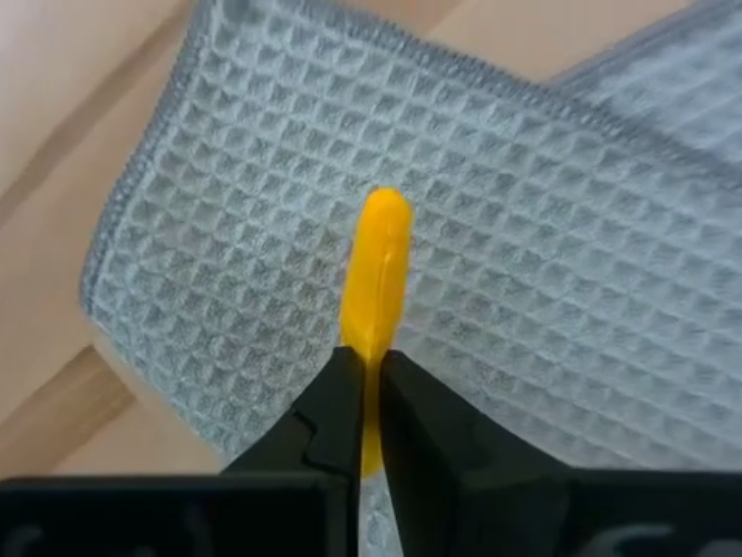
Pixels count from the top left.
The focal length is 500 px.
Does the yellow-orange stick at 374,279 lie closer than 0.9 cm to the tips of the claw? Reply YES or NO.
NO.
